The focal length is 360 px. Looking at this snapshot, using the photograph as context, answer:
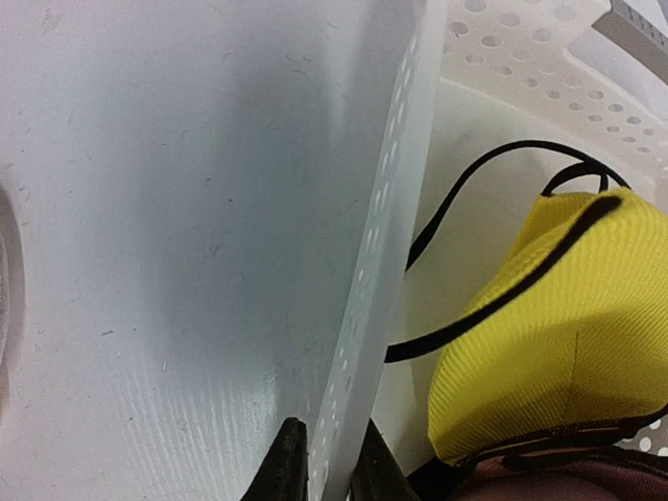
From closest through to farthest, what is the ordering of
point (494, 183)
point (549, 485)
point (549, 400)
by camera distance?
point (549, 485) < point (549, 400) < point (494, 183)

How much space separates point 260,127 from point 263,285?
6.7 cm

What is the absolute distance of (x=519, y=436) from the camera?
13.3 cm

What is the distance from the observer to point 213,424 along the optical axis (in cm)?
14.7

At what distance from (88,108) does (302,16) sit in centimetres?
11.3

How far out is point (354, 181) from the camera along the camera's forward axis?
15.0 cm

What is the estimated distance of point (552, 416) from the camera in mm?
130

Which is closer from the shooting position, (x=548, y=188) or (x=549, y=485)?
(x=549, y=485)

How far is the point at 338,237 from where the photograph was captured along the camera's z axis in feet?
0.492

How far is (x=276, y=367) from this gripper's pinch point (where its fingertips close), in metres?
0.059

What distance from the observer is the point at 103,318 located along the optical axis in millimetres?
141

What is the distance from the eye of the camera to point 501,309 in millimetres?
105

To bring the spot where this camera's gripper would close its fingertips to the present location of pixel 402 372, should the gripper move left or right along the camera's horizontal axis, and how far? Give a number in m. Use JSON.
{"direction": "right", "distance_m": 0.033}

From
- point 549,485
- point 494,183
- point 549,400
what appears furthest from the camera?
point 494,183

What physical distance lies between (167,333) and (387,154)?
4.86 inches

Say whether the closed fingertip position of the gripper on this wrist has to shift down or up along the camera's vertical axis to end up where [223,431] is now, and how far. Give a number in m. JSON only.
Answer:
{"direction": "down", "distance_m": 0.032}

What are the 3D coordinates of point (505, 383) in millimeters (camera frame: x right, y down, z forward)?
(73, 54, 127)

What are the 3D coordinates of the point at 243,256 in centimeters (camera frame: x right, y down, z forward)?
(-3.5, 0.2, 14.7)

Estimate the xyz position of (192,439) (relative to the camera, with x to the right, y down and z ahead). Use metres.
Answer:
(-0.064, 0.089, 0.146)

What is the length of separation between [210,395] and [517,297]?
131mm

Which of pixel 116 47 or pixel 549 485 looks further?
pixel 116 47

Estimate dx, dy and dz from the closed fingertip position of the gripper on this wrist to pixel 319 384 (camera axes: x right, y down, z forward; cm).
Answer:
(-0.4, 0.7, 5.7)

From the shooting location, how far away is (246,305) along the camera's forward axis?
14.7cm

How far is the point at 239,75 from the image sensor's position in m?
0.145

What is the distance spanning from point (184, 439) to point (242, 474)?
33mm

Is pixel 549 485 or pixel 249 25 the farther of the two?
pixel 249 25
